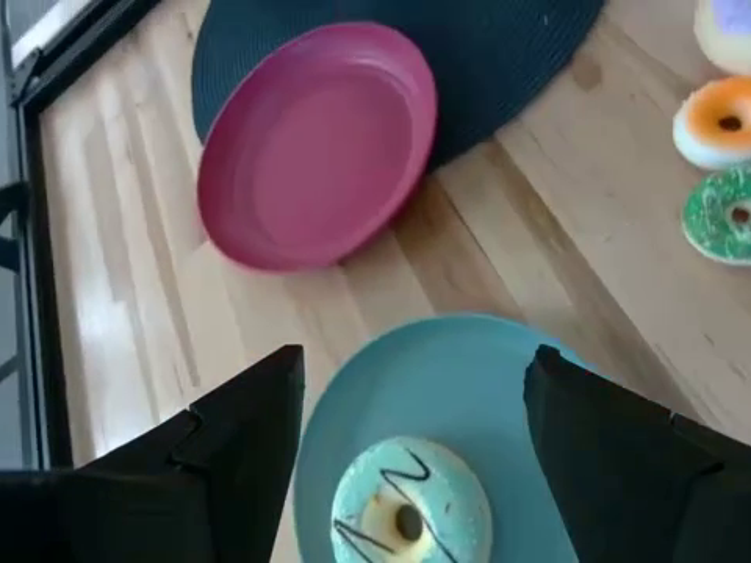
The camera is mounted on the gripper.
Take the pale green donut at 406,504 as the reference point: in the frame, is the grey-green plate at 498,376 up or down from it?
Options: up | down
Answer: up
In the photo, does the grey-green plate at 498,376 sit to the right or to the left of the fingertips?
Options: left | right
Answer: right
